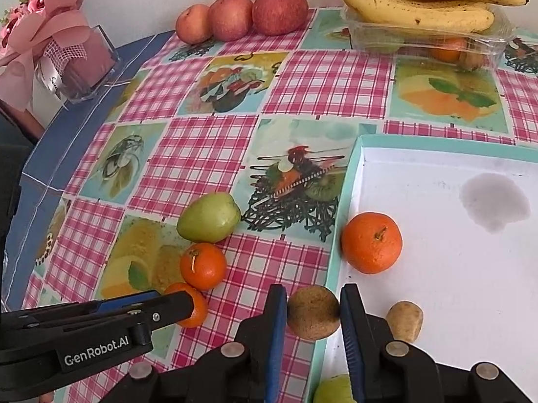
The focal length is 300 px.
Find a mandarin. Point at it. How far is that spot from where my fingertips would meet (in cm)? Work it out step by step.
Where the fingertips would meet: at (312, 298), depth ~ 12.9 cm
Mandarin: at (372, 243), depth ~ 17.5 cm
Forward = object depth - fingertip depth = 17.5 - 12.9 = 4.6 cm
Right of the fingertips ~ 3.6 cm
Down from the fingertips ~ -2.1 cm
Straight-line distance = sqrt(forward**2 + right**2 + down**2) = sqrt(4.6**2 + 3.6**2 + (-2.1)**2) = 6.2 cm
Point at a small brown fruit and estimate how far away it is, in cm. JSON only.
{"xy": [405, 320], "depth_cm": 16.1}
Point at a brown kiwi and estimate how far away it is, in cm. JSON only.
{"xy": [313, 313], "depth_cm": 11.8}
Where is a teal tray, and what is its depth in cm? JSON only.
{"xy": [496, 154], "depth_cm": 19.6}
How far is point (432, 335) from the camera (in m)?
0.17
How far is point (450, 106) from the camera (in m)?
0.24
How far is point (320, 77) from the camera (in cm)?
29.6
